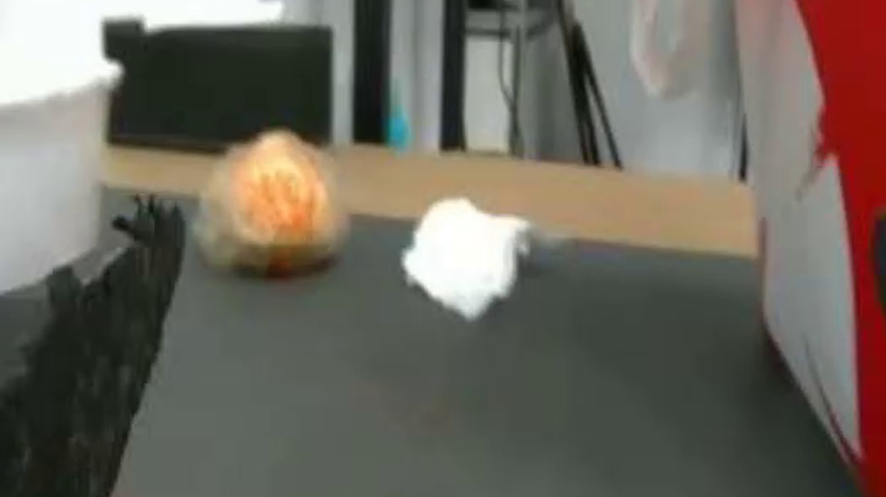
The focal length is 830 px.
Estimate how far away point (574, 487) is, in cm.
31.3
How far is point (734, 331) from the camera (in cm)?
45.5
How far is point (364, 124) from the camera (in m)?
1.063
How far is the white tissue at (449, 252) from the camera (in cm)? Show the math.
Physical span ≈ 6.8 cm
Edges: (412, 240), (515, 275)
Span in pixels = √((515 - 412)² + (275 - 240)²) = 109 px
Distance from the camera = focal length × physical span / span in pixels = 830 × 6.8 / 109 = 51.8 cm
